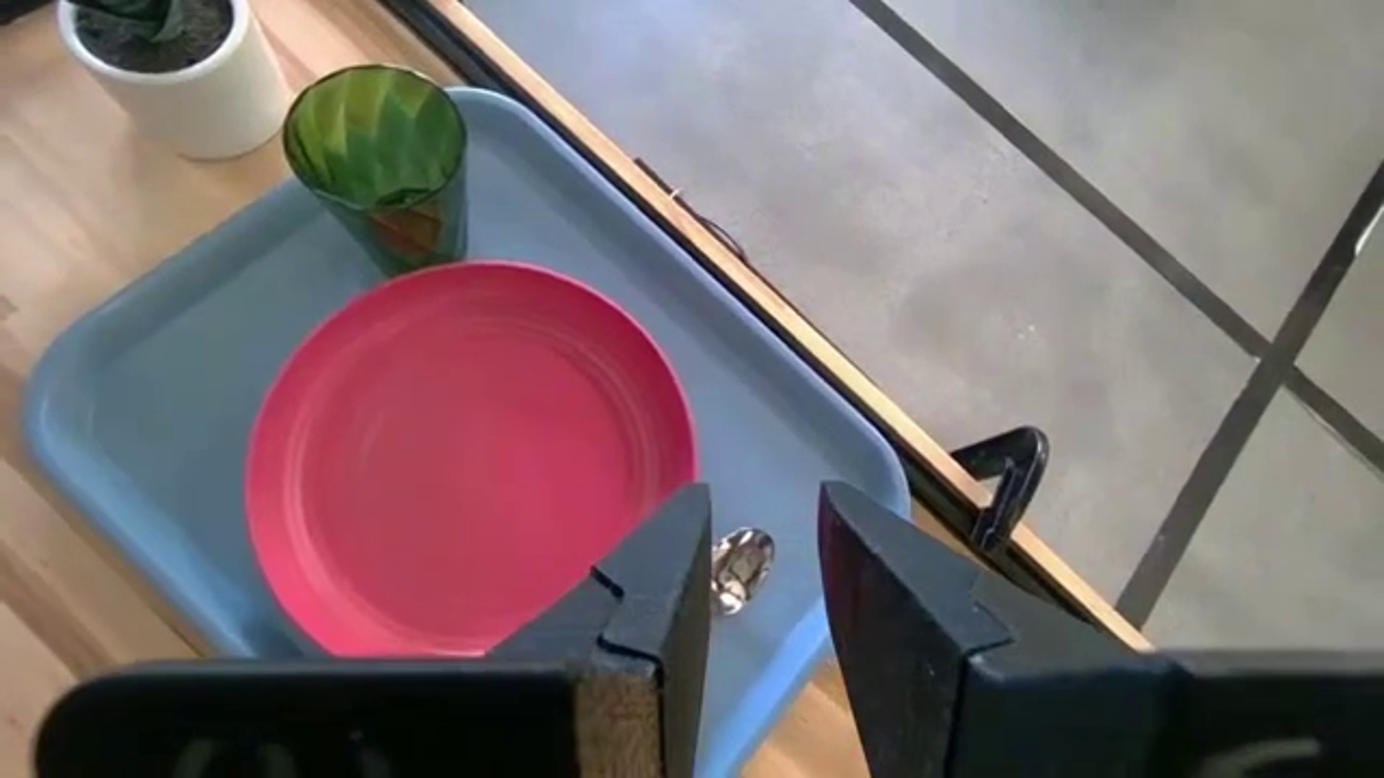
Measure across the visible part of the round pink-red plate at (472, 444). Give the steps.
Physical span: about 24.8 cm
Edges: (281, 603), (616, 306)
Apparent span = sqrt((616 - 281)^2 + (603 - 306)^2) = 448 px
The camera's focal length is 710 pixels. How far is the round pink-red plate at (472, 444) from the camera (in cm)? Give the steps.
Depth = focal length * physical span / apparent span = 710 * 24.8 / 448 = 39.3 cm
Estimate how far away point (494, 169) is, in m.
0.497
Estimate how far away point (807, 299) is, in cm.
148.6
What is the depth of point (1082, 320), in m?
1.600
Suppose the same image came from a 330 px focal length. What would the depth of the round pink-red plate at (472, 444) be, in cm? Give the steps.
Depth = focal length * physical span / apparent span = 330 * 24.8 / 448 = 18.3 cm
